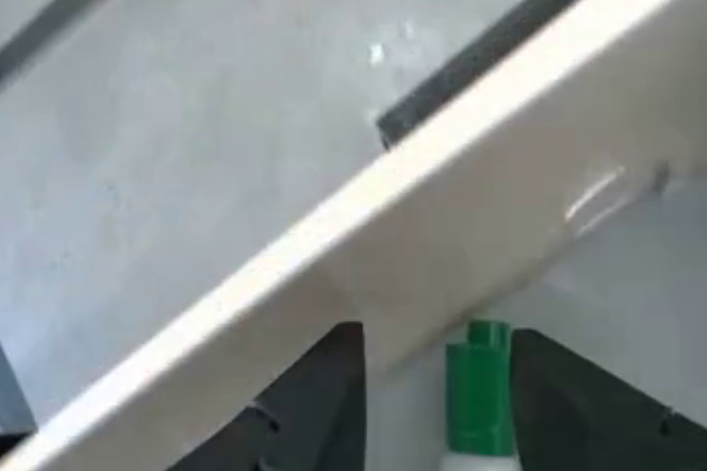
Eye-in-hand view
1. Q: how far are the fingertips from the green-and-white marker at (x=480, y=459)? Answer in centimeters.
4.1
